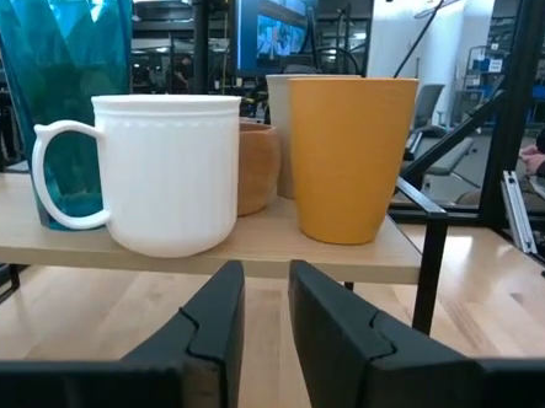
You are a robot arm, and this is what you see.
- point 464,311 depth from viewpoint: 470 millimeters.
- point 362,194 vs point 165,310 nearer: Point 362,194.
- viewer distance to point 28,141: 232 millimeters.
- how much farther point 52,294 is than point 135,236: 236 millimeters.
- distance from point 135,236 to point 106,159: 44 millimeters.
